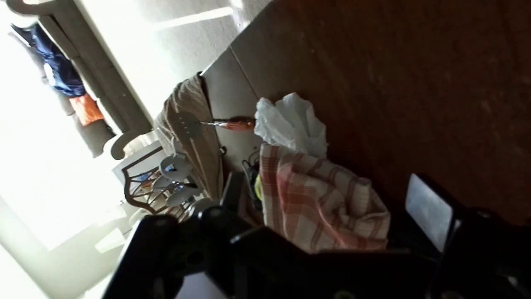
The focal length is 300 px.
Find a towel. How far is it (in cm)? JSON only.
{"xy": [325, 210], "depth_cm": 34.6}
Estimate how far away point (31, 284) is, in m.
4.60
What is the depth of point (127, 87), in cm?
460.8
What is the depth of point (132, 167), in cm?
234.6
